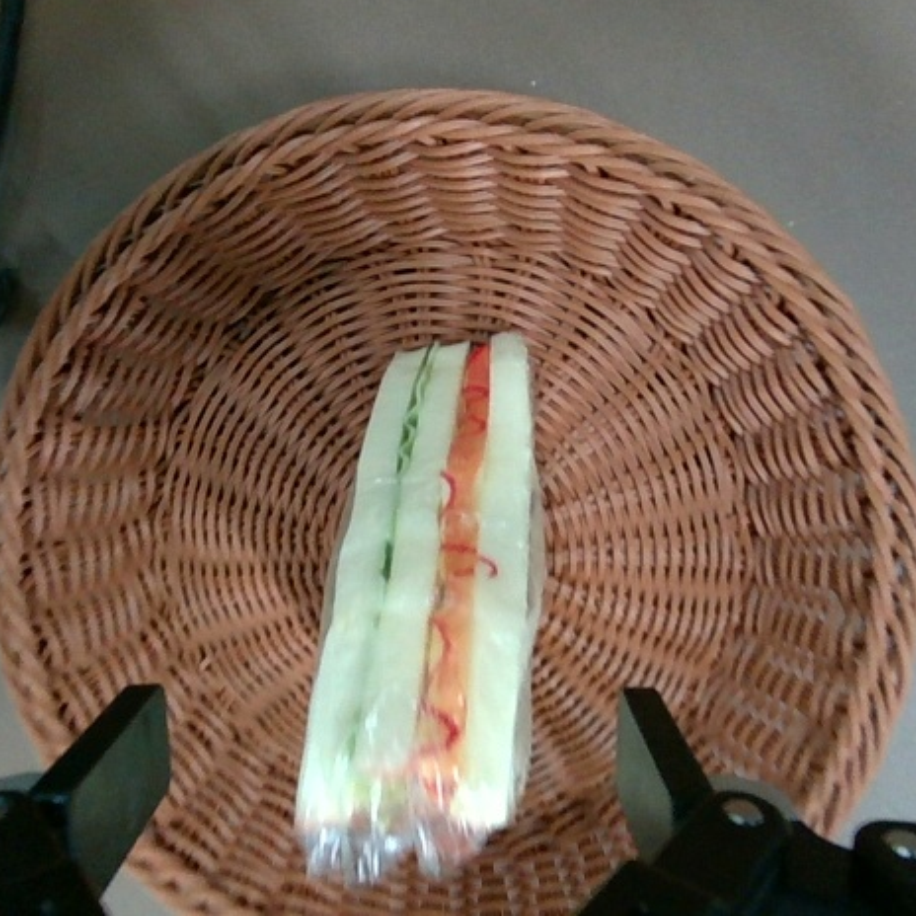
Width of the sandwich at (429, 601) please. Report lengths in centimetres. Just about 5.6 centimetres.
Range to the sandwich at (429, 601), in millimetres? Close to 190 millimetres.
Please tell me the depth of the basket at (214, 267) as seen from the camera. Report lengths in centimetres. Roughly 25.1 centimetres.
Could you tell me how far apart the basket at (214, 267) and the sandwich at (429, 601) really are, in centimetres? That's roughly 13.7 centimetres.
